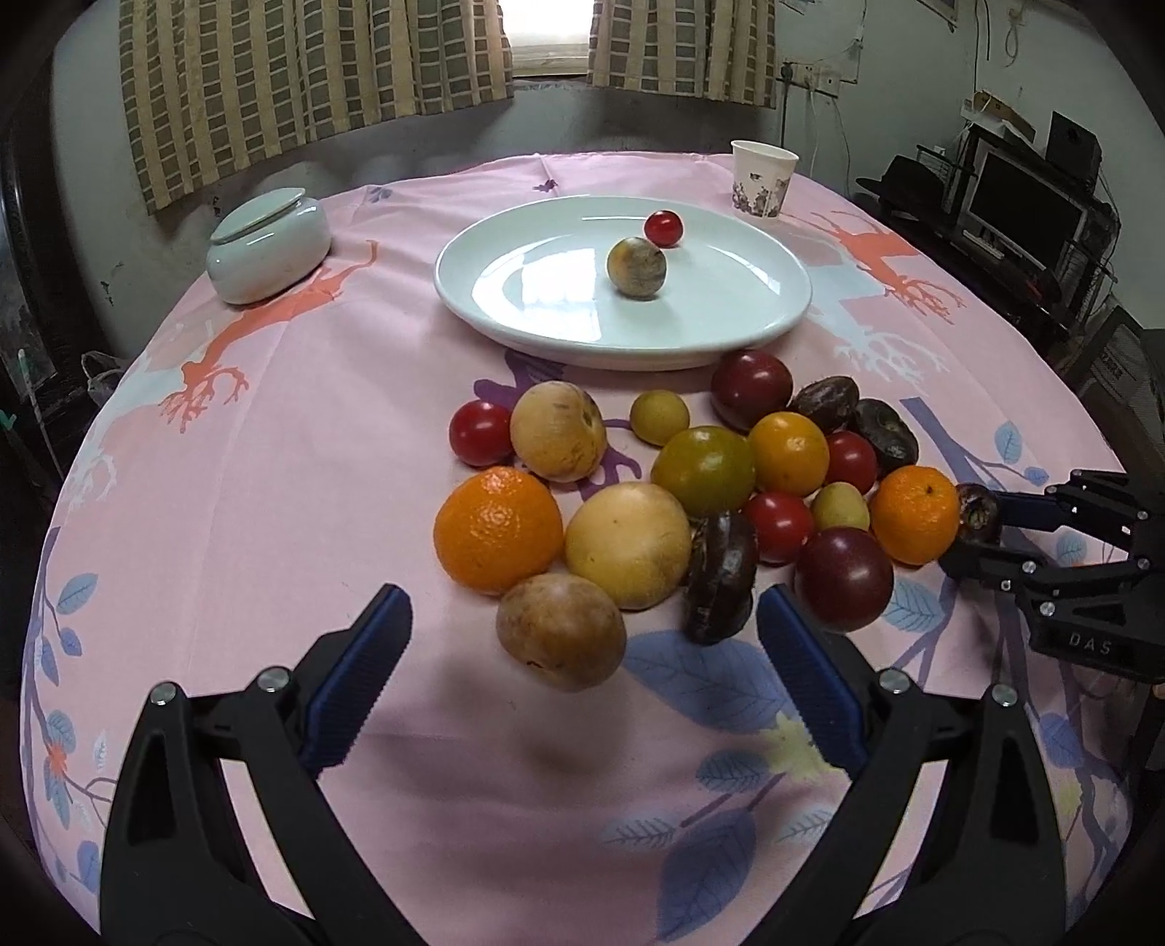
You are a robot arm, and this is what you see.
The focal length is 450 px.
[request] Suppose a fan blew on the paper cup from the side that faces away from the centre of the picture. Which way would it get pushed, right or left? Answer in JSON.
[reply] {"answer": "left"}
[request] Starting at the mottled green-brown fruit at [560, 625] in the picture, which direction, left or right, leads horizontally to the paper cup? Answer in JSON.
[reply] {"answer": "right"}
[request] If a portrait-mode effect kept the foreground crisp and blurred the background, which of the pale yellow fruit at [555, 422] or the paper cup would end up blurrier? Answer in JSON.
[reply] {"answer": "the paper cup"}
